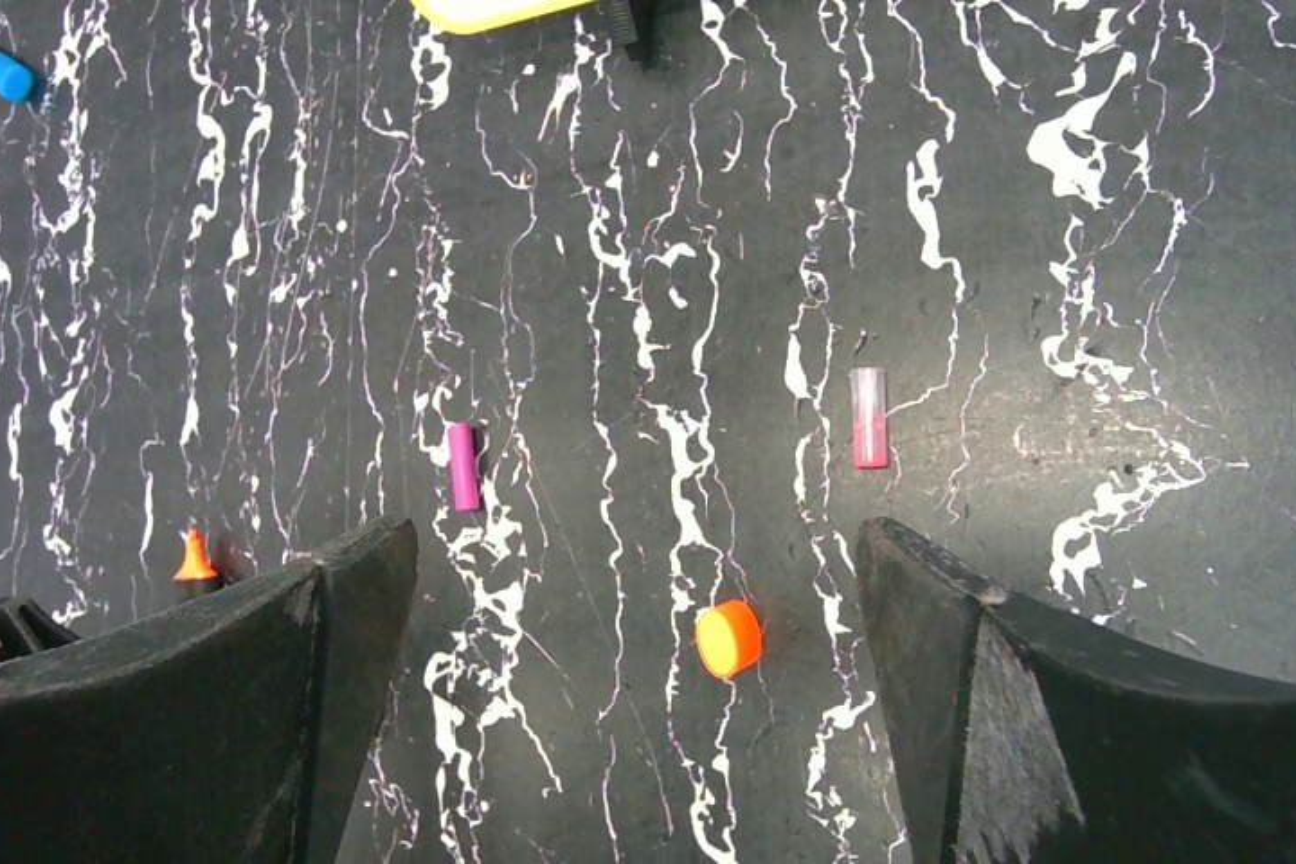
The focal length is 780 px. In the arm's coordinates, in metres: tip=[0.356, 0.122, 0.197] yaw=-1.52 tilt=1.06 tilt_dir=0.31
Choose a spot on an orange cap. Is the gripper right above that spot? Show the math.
Orange cap: at (728, 639)
Going straight down, the gripper lands at: (836, 537)
Offset right in the picture ≈ -0.036 m
Offset up in the picture ≈ -0.038 m
Picture right, in the arm's axes = (cos(yaw), sin(yaw)) = (cos(-1.52), sin(-1.52)) = (0.051, -0.999)
Picture up, in the arm's axes = (-sin(yaw), cos(yaw)) = (0.999, 0.051)
Move = offset right × picture right + offset up × picture up = -0.036 × (0.051, -0.999) + (-0.038) × (0.999, 0.051) = (-0.040, 0.034) m
Goal = tip + move = (0.356, 0.122) + (-0.040, 0.034) = (0.316, 0.156) m
Length of the move = √((-0.040)² + 0.034²) = 0.052 m
Lined up (within 0.02 m)? 0.052 ≥ 0.02, so no
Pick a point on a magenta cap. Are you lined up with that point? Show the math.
Magenta cap: at (463, 467)
Going straight down, the gripper lands at: (836, 537)
Offset right in the picture ≈ -0.175 m
Offset up in the picture ≈ 0.035 m
Picture right, in the arm's axes = (cos(yaw), sin(yaw)) = (cos(-1.52), sin(-1.52)) = (0.051, -0.999)
Picture up, in the arm's axes = (-sin(yaw), cos(yaw)) = (0.999, 0.051)
Move = offset right × picture right + offset up × picture up = -0.175 × (0.051, -0.999) + 0.035 × (0.999, 0.051) = (0.026, 0.177) m
Goal = tip + move = (0.356, 0.122) + (0.026, 0.177) = (0.382, 0.299) m
Length of the move = √(0.026² + 0.177²) = 0.179 m
Lined up (within 0.02 m)? 0.179 ≥ 0.02, so no
